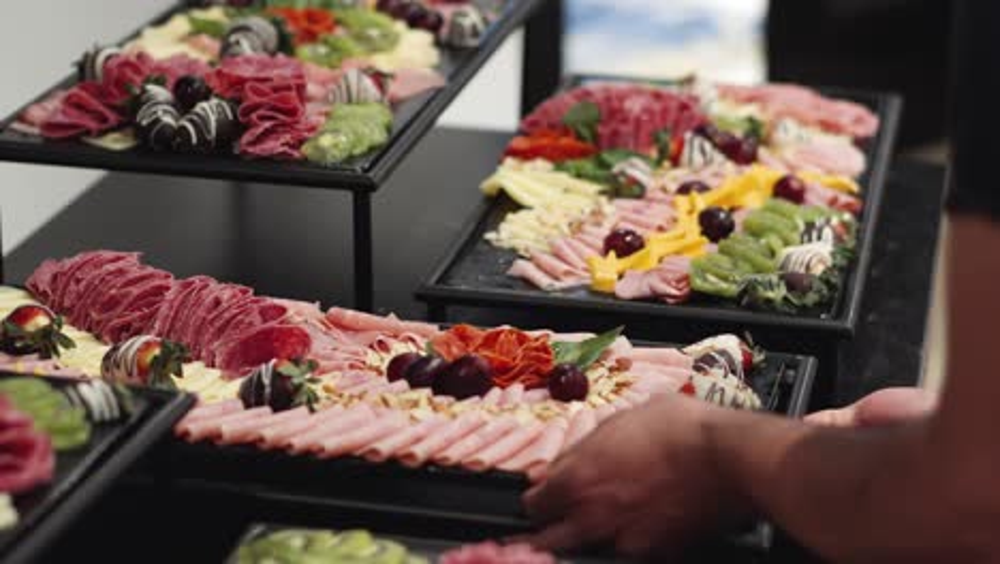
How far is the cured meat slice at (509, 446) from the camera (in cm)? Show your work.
Edge pixels: (471, 469), (542, 425)
Physical size ≈ 8.3 cm
Apparent size = √((542 - 471)² + (469 - 425)²) = 84 px
Focal length ≈ 2090 px
Distance from the camera = focal length × physical size / apparent size = 2090 × 8.3 / 84 = 206.5 cm
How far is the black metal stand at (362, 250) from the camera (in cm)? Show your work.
Edge pixels: (361, 189), (364, 311)
Physical size ≈ 16.0 cm
Apparent size = √((364 - 361)² + (311 - 189)²) = 122 px
Distance from the camera = focal length × physical size / apparent size = 2090 × 16.0 / 122 = 274.1 cm
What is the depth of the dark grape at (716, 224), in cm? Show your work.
Edge pixels: (698, 223), (735, 223)
Physical size ≈ 5.2 cm
Apparent size = 735 - 698 = 37 px
Distance from the camera = focal length × physical size / apparent size = 2090 × 5.2 / 37 = 293.7 cm
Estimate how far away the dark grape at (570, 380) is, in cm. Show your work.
Edge pixels: (547, 382), (588, 382)
Physical size ≈ 4.4 cm
Apparent size = 588 - 547 = 41 px
Distance from the camera = focal length × physical size / apparent size = 2090 × 4.4 / 41 = 224.3 cm
